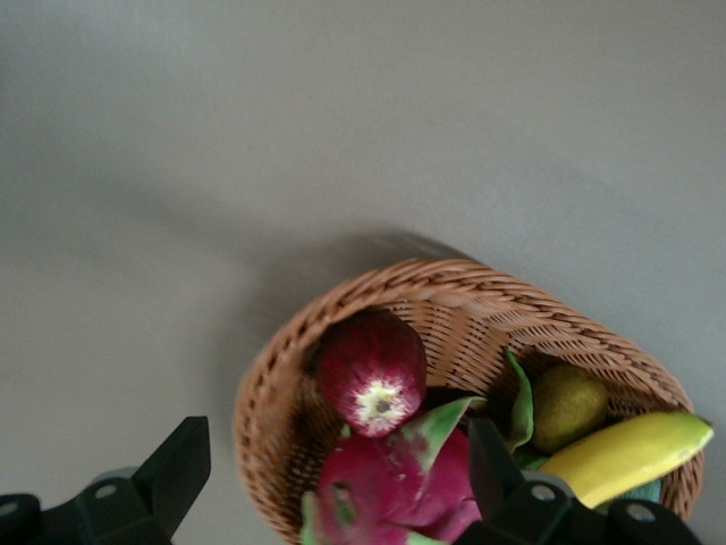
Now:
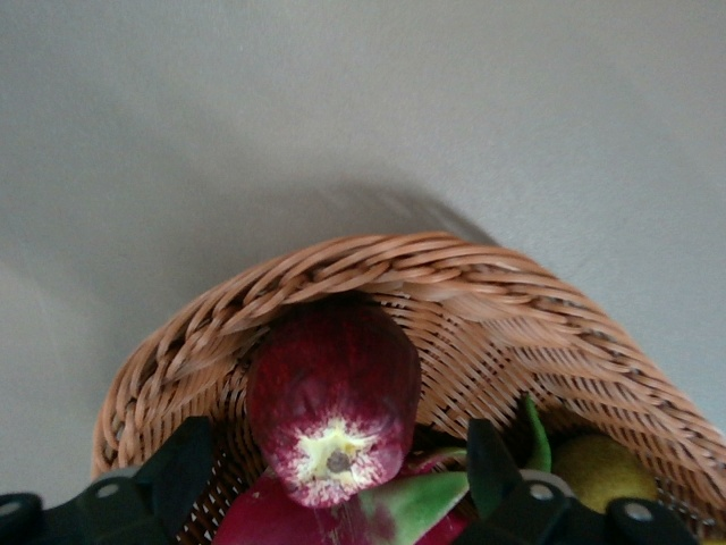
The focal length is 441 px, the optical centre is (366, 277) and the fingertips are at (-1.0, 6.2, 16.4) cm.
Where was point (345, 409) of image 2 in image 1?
[378, 374]
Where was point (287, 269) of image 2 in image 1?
[326, 302]
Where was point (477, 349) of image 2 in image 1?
[463, 325]
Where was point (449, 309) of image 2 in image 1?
[436, 302]
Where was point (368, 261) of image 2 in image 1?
[372, 286]
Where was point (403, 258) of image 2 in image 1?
[393, 279]
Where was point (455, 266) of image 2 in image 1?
[425, 276]
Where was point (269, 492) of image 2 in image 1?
[346, 444]
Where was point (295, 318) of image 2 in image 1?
[337, 331]
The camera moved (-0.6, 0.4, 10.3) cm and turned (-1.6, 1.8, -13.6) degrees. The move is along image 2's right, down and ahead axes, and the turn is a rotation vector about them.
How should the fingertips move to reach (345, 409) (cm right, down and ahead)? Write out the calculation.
Match in image 1: (378, 374)
Lens distortion: small
With the camera's turn undone = (378, 374) rotated by (1.6, -1.8, 13.6) degrees = (343, 360)
Shift in y = 360 − 409 = -49 px
Pixels from centre = 360 − 277 = 83 px
Depth = (focal length × move down − pixels from centre × move ahead) / shift = (441 × 0.4 − 83 × 10.3) / (-49) = (176.4 − 854.9) / (-49) = -678.5 / (-49) = 13.8 cm
Right of the camera = (x − centre x) × depth / focal length = (345 − 366) × 13.8 / 441 = -0.7 cm
Down from the camera = (y − centre y) × depth / focal length = (409 − 277) × 13.8 / 441 = 4.1 cm
From the fingertips = (right, down, depth) − fingertips = (-0.7, 4.1, 13.8) − (-1.0, 6.2, 16.4) = (0.3, -2.1, -2.6) cm
Between the fingers? no
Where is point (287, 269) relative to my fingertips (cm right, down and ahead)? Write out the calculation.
Match in image 1: (326, 302)
Lens distortion: small, but the point shifts too little to triangulate reliably
Depth by eye ≈ 15.0 cm
Right of the camera = (x − centre x) × depth / focal length = (287 − 366) × 15.0 / 441 = -2.7 cm
Down from the camera = (y − centre y) × depth / focal length = (269 − 277) × 15.0 / 441 = -0.3 cm
From the fingertips = (right, down, depth) − fingertips = (-2.7, -0.3, 15.0) − (-1.0, 6.2, 16.4) = (-1.7, -6.5, -1.4) cm
Between the fingers? no
